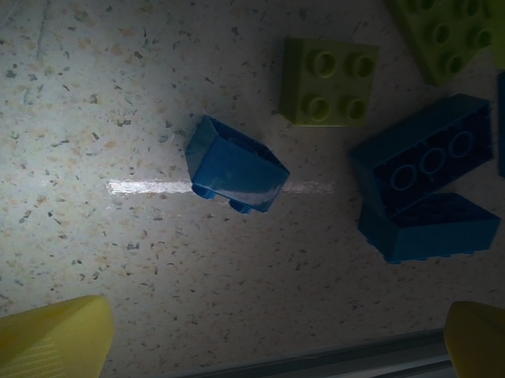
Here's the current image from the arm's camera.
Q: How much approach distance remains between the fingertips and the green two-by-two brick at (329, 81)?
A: 6.7 cm
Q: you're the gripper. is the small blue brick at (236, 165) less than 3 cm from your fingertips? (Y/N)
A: N
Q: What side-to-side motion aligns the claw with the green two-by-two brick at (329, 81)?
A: 1.9 cm right
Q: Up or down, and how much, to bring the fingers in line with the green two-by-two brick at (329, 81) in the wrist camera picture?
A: 5.1 cm up
